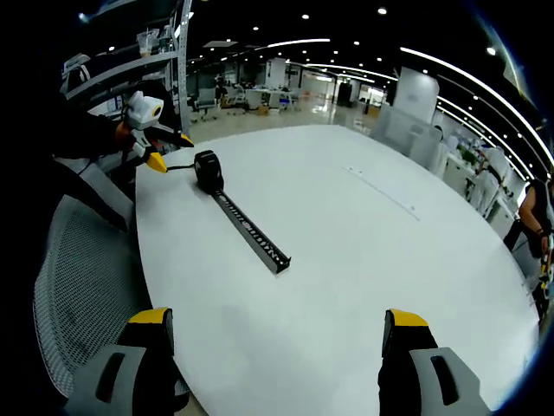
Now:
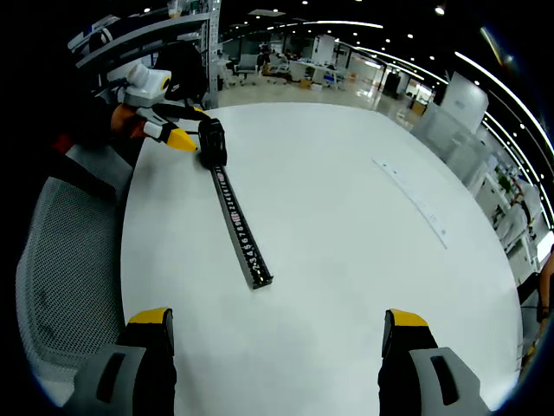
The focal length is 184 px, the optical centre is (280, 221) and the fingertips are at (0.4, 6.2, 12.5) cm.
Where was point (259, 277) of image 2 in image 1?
[279, 262]
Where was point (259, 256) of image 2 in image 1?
[274, 248]
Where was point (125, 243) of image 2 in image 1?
[145, 260]
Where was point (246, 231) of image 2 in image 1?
[258, 233]
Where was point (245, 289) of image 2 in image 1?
[268, 275]
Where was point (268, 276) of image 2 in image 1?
[286, 259]
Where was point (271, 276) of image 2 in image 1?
[288, 258]
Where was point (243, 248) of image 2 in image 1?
[260, 244]
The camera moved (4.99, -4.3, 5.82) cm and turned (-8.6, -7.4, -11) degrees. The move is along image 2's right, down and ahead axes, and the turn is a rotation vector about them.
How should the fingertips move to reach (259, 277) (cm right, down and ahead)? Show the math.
In image 1: (279, 262)
Lens distortion: small
Without the rotation = (279, 262) rotated by (8.6, 7.4, 11) degrees = (297, 235)
Shift in y = 235 − 277 = -42 px
Pixels from centre = 235 − 221 = 14 px
Depth = (focal length × move down − pixels from centre × move ahead) / shift = (184 × (-4.3) − 14 × 5.82) / (-42) = (-791.2 − 81.48) / (-42) = -872.68 / (-42) = 20.8 cm
Right of the camera ≈ -2.4 cm
Down from the camera ≈ 6.6 cm
Offset = (right, down, depth) − fingertips = (-2.4, 6.6, 20.8) − (0.4, 6.2, 12.5) = (-2.8, 0.4, 8.3) cm
Between the fingers? no
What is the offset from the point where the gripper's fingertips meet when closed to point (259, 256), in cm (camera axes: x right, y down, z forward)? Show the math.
In image 1: (274, 248)
Lens distortion: small
Without the rotation = (274, 248) rotated by (8.6, 7.4, 11) degrees = (295, 221)
Shift in x = 295 − 259 = 36 px
Pixels from centre = 295 − 280 = 15 px
Depth = (focal length × move right − pixels from centre × move ahead) / shift = (184 × 4.99 − 15 × 5.82) / 36 = (918.16 − 87.3) / 36 = 830.86 / 36 = 23.1 cm
Right of the camera = (x − centre x) × depth / focal length = (259 − 280) × 23.1 / 184 = -2.6 cm
Down from the camera = (y − centre y) × depth / focal length = (256 − 221) × 23.1 / 184 = 4.4 cm
Offset = (right, down, depth) − fingertips = (-2.6, 4.4, 23.1) − (0.4, 6.2, 12.5) = (-3.0, -1.8, 10.6) cm
Between the fingers? no
